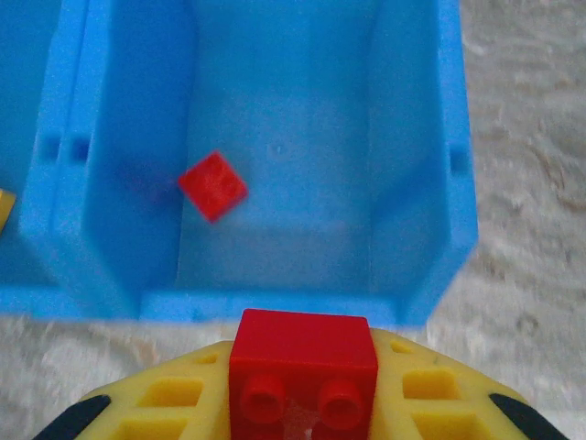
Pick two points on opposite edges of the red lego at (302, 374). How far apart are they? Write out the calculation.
Real size ≈ 2.9 cm
Endpoints: (229, 374), (376, 374)
Size in pixels = 376 - 229 = 147 px
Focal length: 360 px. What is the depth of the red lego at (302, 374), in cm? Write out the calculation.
Depth = focal length · real size / size in pixels = 360 · 2.9 / 147 = 7.1 cm
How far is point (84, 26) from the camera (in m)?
0.14
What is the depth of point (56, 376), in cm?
21.9
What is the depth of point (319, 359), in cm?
7.0
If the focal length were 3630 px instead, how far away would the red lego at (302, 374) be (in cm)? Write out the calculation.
Depth = focal length · real size / size in pixels = 3630 · 2.9 / 147 = 71.6 cm
